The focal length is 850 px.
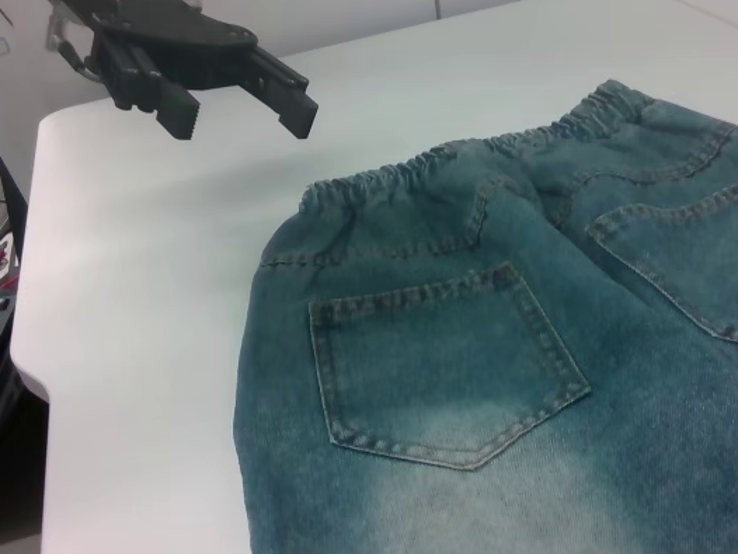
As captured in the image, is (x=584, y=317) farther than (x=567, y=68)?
No

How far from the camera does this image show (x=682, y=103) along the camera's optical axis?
1.958 feet

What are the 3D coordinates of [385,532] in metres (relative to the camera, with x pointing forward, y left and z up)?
(0.318, -0.006, -0.096)

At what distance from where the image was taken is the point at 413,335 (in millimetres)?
413

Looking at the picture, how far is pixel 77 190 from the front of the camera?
641 millimetres

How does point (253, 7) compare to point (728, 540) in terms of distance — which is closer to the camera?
point (728, 540)

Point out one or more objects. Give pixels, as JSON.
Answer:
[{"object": "waist", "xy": [498, 160]}]

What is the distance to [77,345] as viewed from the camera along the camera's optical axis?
1.531ft

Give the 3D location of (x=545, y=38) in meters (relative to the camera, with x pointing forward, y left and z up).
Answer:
(0.751, -0.155, 0.210)

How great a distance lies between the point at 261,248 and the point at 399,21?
0.409 metres

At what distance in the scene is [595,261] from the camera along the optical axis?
1.430 feet

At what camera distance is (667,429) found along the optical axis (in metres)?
0.331

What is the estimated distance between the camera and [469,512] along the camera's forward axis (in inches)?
12.58

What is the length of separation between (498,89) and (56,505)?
1.509 feet

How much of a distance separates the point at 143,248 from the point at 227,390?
0.171 metres

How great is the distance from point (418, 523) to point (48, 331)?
265 millimetres

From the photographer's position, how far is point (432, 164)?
1.725 feet

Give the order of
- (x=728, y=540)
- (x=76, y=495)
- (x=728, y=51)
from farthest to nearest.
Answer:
(x=728, y=51)
(x=76, y=495)
(x=728, y=540)
